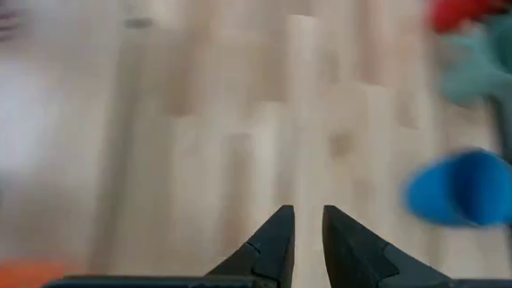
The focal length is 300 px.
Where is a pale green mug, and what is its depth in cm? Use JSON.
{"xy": [491, 56], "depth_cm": 36.4}
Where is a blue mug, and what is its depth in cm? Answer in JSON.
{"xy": [462, 193], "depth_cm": 38.5}
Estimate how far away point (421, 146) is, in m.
0.427
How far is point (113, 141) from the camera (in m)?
0.314
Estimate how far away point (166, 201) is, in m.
0.352
